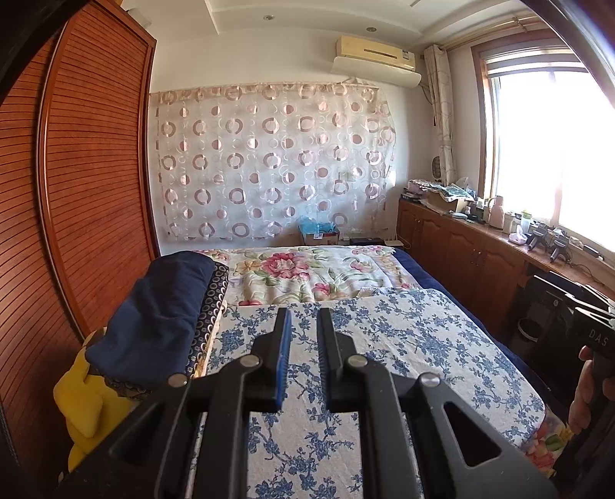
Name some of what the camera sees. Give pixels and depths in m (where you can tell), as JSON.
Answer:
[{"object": "dark ring-printed cloth", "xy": [210, 303]}, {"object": "pink-rose quilt", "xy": [308, 275], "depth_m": 1.212}, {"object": "navy blue folded garment", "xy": [158, 319], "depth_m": 0.303}, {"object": "slatted wooden wardrobe", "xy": [77, 184]}, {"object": "circle-patterned sheer curtain", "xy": [269, 165], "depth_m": 1.949}]

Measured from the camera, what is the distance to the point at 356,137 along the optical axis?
194.3 centimetres

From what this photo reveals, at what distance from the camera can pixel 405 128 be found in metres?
1.980

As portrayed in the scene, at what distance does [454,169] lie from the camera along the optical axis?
5.919ft

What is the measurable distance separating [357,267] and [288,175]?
3.735 feet

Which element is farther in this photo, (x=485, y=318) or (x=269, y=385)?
(x=485, y=318)

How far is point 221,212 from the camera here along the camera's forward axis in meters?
2.027

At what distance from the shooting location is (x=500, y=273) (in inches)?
42.88

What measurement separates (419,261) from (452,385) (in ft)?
6.283

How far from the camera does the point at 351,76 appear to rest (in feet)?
5.656

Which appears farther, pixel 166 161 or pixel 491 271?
pixel 166 161

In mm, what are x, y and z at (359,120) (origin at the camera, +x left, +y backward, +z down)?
(-488, -1887, -1233)

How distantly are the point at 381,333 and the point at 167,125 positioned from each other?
228.3 centimetres

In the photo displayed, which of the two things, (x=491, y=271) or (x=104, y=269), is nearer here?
(x=104, y=269)

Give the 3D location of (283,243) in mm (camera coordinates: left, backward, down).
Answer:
(216, -2219, -108)

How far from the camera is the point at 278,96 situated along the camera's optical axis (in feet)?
5.639

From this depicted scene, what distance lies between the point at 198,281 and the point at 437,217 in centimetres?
184.4

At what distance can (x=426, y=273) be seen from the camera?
1225 mm
